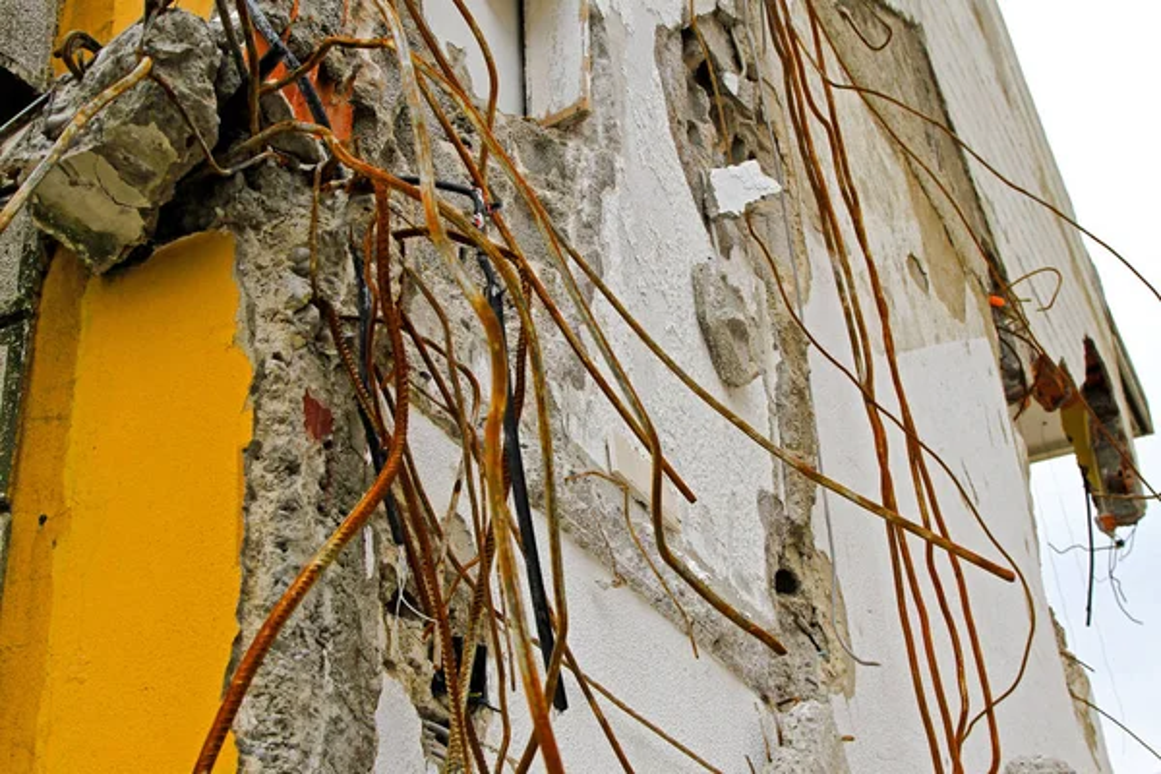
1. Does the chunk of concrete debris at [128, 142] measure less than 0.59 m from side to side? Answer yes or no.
yes
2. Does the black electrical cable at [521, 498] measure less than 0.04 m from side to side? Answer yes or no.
yes
